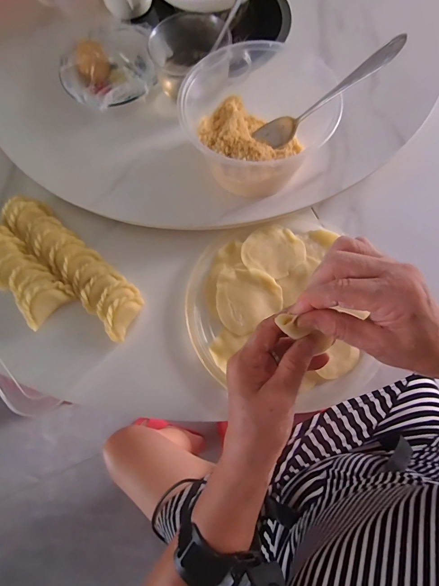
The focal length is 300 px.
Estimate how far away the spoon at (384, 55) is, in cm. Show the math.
Opposite edges: (255, 139), (407, 37)
Physical size across the line of sight ≈ 19.6 cm
Size in the image = sqrt((407 - 255)^2 + (139 - 37)^2) = 183 px
Distance = focal length * physical size / size in the image = 300 * 19.6 / 183 = 32.1 cm
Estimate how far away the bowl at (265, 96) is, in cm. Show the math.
Opposite edges: (215, 179), (327, 66)
Physical size across the line of sight ≈ 19.6 cm
Size in the image = sqrt((327 - 215)^2 + (179 - 66)^2) = 159 px
Distance = focal length * physical size / size in the image = 300 * 19.6 / 159 = 37.0 cm
